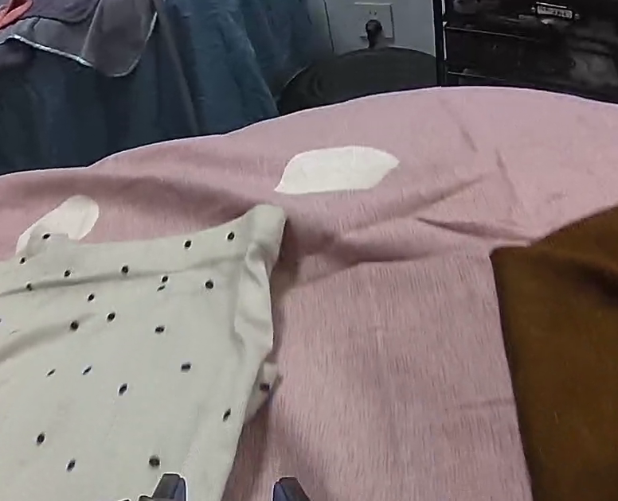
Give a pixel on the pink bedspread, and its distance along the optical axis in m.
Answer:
(391,317), 0.216 m

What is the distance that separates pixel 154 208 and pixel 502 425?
0.25 meters

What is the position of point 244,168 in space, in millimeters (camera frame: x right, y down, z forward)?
(-35, -47, 332)

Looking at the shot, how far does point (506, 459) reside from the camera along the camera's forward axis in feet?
0.48

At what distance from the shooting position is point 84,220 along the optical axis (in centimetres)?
36.8

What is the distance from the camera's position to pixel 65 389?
0.23 metres

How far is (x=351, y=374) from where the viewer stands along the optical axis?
0.21 metres

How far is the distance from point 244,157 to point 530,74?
604 millimetres

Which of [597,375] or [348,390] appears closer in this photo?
[597,375]

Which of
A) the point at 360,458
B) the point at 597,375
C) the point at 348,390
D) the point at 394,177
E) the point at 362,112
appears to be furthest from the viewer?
the point at 362,112

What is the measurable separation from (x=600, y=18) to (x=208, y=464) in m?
0.77

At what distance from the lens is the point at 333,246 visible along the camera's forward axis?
10.07 inches

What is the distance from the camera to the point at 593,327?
0.15 meters

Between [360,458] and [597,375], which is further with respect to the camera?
[360,458]

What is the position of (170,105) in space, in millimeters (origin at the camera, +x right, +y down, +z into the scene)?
(-205, -226, 866)

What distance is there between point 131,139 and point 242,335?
2.348ft

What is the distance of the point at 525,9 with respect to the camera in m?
0.73

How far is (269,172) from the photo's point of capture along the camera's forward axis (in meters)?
0.32
